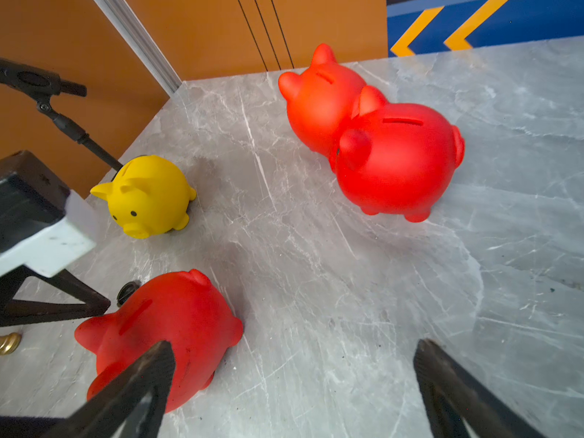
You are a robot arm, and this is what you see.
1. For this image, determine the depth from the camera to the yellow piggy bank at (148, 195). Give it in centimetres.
32.8 centimetres
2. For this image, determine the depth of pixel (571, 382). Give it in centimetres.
17.3 centimetres
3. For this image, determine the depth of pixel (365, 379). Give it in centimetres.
21.6 centimetres
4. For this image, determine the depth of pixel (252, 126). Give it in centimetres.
46.9 centimetres
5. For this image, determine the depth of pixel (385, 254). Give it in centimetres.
26.2 centimetres
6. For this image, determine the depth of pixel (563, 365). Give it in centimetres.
17.8 centimetres
